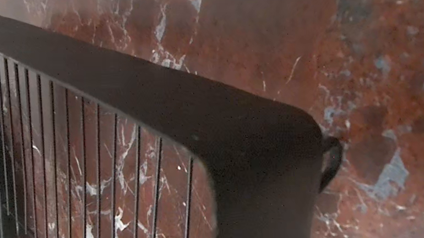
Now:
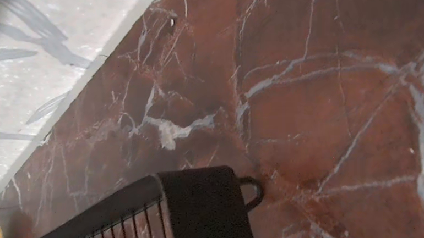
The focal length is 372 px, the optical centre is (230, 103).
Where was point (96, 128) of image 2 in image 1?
out of view
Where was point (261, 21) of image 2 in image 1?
out of view
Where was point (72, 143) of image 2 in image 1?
out of view
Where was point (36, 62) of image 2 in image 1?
out of view
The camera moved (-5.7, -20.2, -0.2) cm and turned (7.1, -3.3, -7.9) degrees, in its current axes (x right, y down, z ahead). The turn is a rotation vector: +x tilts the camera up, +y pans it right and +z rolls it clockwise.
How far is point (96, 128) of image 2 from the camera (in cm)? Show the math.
In image 1: out of view, so can't triangulate
Estimated depth ≈ 37.0 cm
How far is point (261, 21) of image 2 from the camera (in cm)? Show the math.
In image 1: out of view, so can't triangulate
Estimated depth ≈ 21.9 cm
